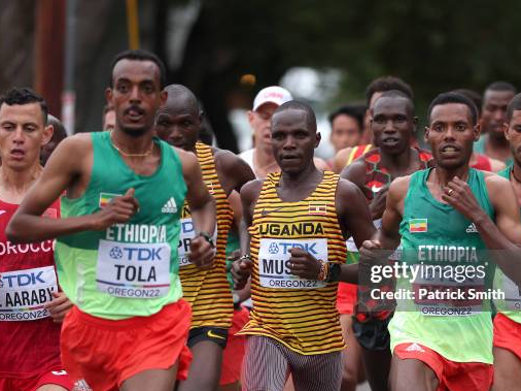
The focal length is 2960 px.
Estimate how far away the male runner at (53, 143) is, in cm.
2085.9
